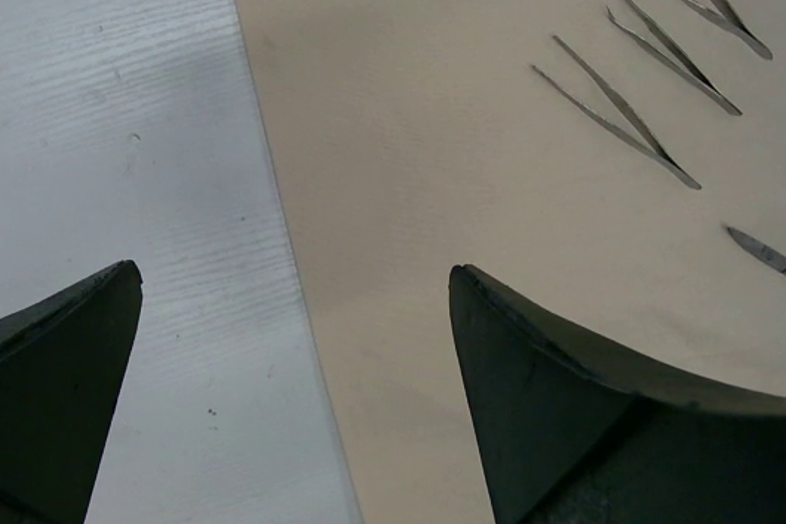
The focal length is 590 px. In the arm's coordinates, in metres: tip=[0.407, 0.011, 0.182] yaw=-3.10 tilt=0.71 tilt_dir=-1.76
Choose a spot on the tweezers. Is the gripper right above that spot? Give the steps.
Tweezers: at (650, 149)
Going straight down, the gripper lands at: (251, 181)
Offset right in the picture ≈ 0.238 m
Offset up in the picture ≈ 0.014 m
Picture right, in the arm's axes = (cos(yaw), sin(yaw)) = (cos(-3.10), sin(-3.10)) = (-0.999, -0.042)
Picture up, in the arm's axes = (-sin(yaw), cos(yaw)) = (0.042, -0.999)
Move = offset right × picture right + offset up × picture up = 0.238 × (-0.999, -0.042) + 0.014 × (0.042, -0.999) = (-0.237, -0.024) m
Target = tip + move = (0.407, 0.011) + (-0.237, -0.024) = (0.170, -0.013) m
Distance to move = √((-0.237)² + (-0.024)²) = 0.238 m
Lined up (within 0.02 m)? 0.238 ≥ 0.02, so no
